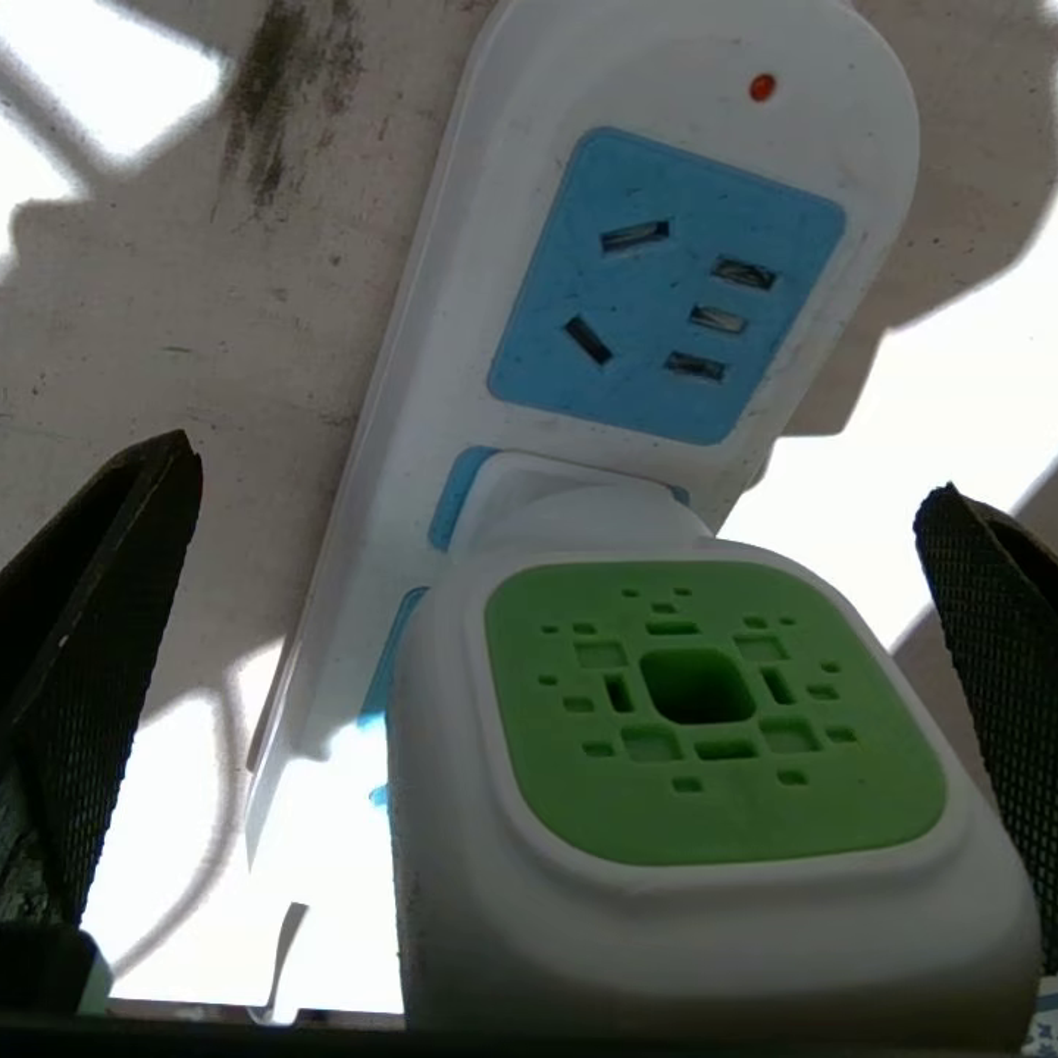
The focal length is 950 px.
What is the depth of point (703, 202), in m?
0.115
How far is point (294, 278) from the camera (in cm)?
13.7
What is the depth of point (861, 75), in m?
0.110
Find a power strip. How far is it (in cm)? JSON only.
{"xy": [666, 207], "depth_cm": 11.5}
